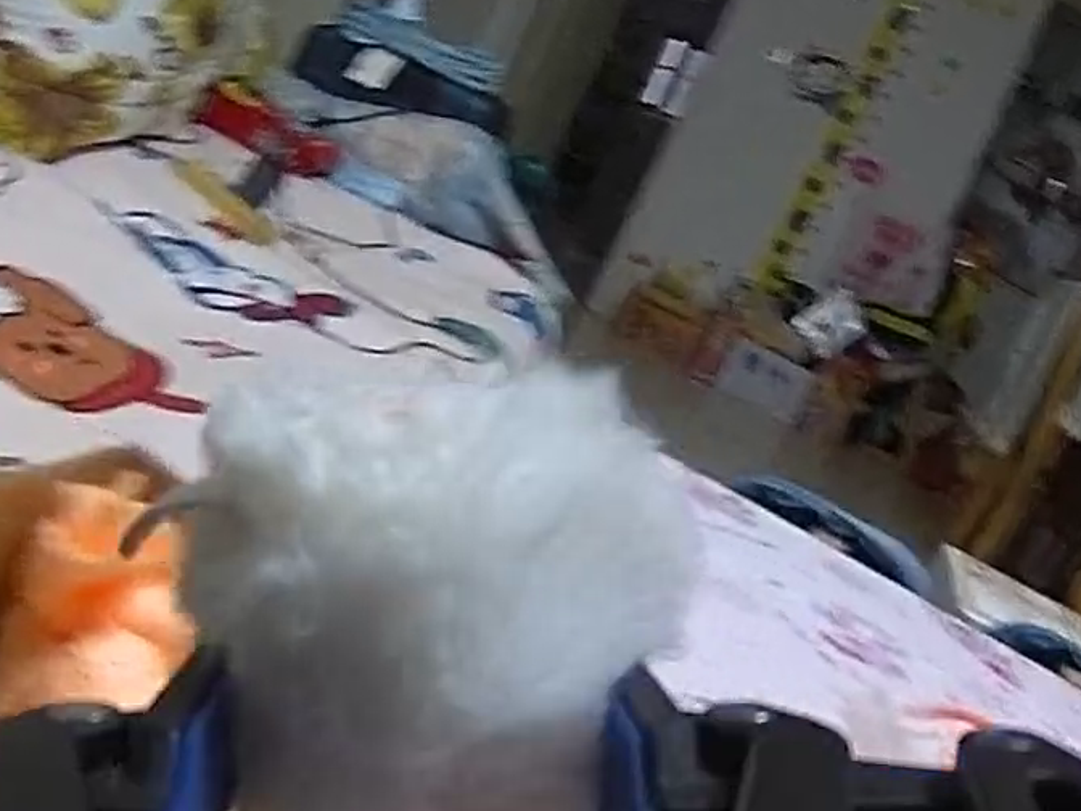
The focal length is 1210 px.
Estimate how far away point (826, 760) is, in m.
0.093
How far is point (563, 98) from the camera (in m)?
4.649
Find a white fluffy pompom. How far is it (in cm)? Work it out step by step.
Position in the image: (430, 573)
Edge pixels: (216, 645), (681, 618)
Apparent span = sqrt((681 - 216)^2 + (645 - 618)^2) = 466 px
Actual span: about 5.0 cm
Depth = focal length * actual span / apparent span = 1210 * 5.0 / 466 = 13.0 cm
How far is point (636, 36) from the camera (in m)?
4.640
